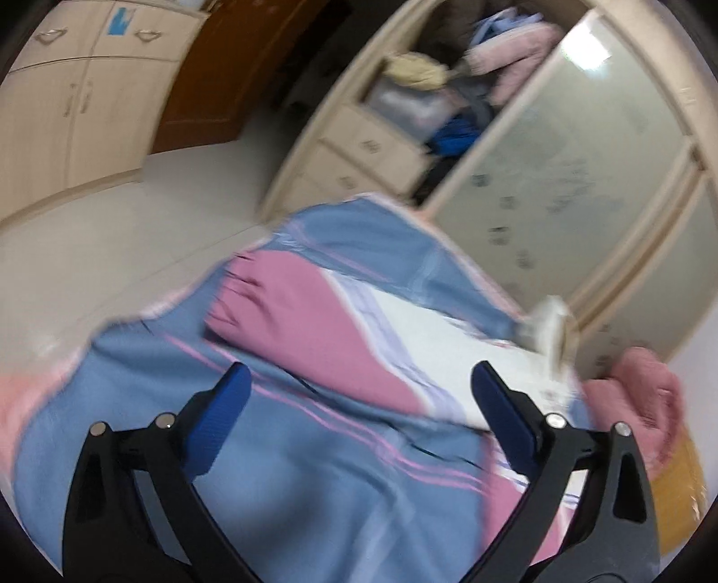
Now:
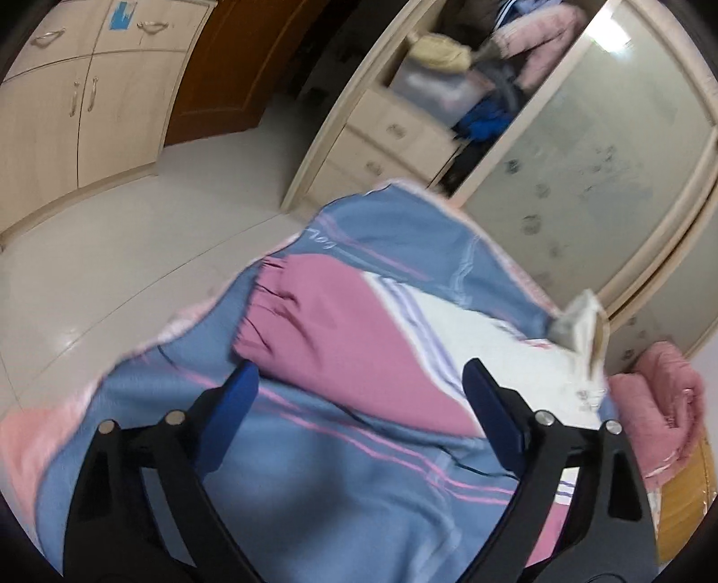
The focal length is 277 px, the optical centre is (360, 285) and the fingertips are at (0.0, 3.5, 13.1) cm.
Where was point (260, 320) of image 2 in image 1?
[230, 301]
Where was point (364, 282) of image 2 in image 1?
[323, 277]
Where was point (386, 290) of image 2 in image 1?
[343, 285]
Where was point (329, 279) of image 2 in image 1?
[291, 272]
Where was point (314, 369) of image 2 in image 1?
[275, 343]
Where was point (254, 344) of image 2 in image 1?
[224, 319]
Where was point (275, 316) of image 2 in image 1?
[242, 298]
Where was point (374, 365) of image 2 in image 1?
[326, 343]
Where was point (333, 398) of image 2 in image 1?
[290, 368]
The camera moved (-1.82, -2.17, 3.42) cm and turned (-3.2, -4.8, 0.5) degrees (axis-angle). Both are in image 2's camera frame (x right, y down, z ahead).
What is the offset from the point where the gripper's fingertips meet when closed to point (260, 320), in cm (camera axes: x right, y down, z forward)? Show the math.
Same point in image 1: (230, 301)
Lens distortion: small
Corrected for the turn = (230, 301) rotated by (3.2, 4.8, -0.5) degrees = (258, 286)
Shift in y = 286 - 320 = -34 px
Pixels from centre = 286 - 285 = 1 px
Depth = (focal length * move down - pixels from centre * move ahead) / shift = (277 * (-2.17) - 1 * 3.42) / (-34) = (-601.09 - 3.42) / (-34) = -604.51 / (-34) = 17.8 cm
Right of the camera ~ -6.7 cm
Down from the camera ~ 2.4 cm
From the fingertips = (right, down, depth) - fingertips = (-6.7, 2.4, 17.8) - (0.0, 3.5, 13.1) = (-6.7, -1.1, 4.7) cm
Between the fingers? no
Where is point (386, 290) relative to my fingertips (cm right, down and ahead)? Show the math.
Same point in image 1: (343, 285)
Lens distortion: small
Corrected for the turn = (343, 285) rotated by (3.2, 4.8, -0.5) degrees = (366, 270)
Shift in x = 366 - 386 = -20 px
Pixels from centre = 366 - 360 = 6 px
Depth = (focal length * move right - pixels from centre * move ahead) / shift = (277 * (-1.82) - 6 * 3.42) / (-20) = (-504.14 - 20.52) / (-20) = -524.66 / (-20) = 26.2 cm
Right of the camera = (x - centre x) * depth / focal length = (386 - 360) * 26.2 / 277 = 2.5 cm
Down from the camera = (y - centre y) * depth / focal length = (290 - 285) * 26.2 / 277 = 0.5 cm
From the fingertips = (right, down, depth) - fingertips = (2.5, 0.5, 26.2) - (0.0, 3.5, 13.1) = (2.5, -3.0, 13.1) cm
Between the fingers? no
